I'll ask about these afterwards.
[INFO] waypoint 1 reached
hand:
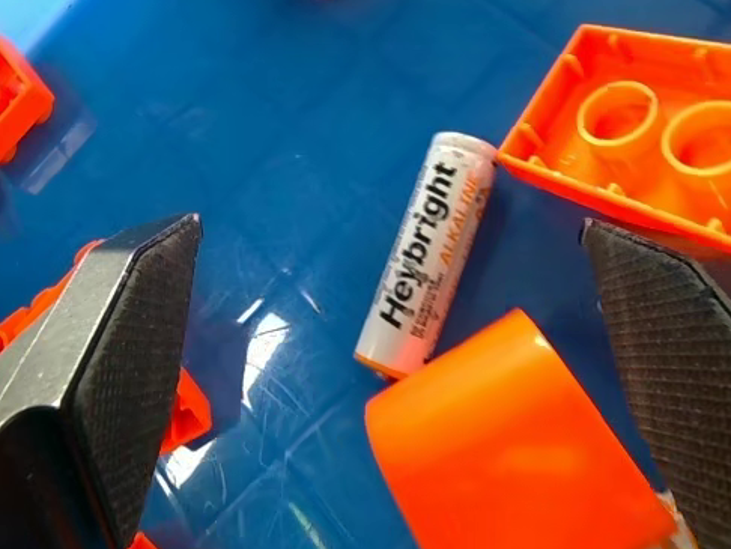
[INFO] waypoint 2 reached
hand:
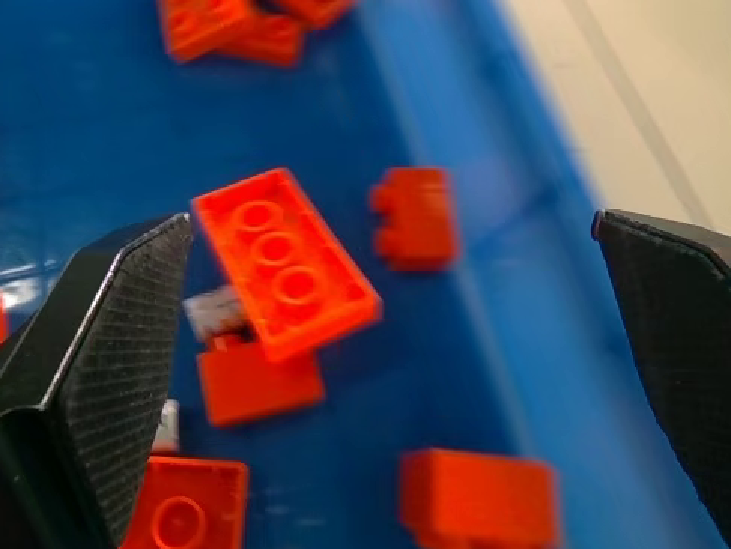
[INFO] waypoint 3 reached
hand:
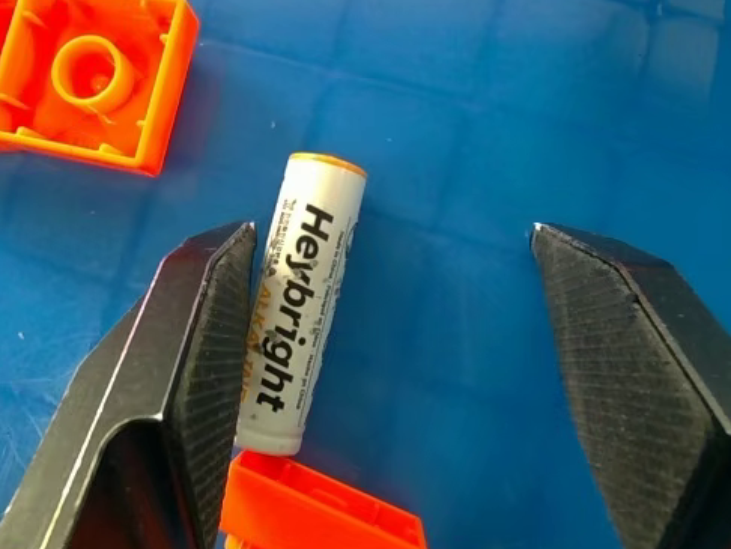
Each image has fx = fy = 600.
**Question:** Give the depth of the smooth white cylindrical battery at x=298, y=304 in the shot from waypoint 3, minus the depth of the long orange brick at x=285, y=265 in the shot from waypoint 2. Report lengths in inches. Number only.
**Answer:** -2.2

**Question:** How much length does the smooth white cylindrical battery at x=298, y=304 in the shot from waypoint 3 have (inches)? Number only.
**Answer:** 2.0

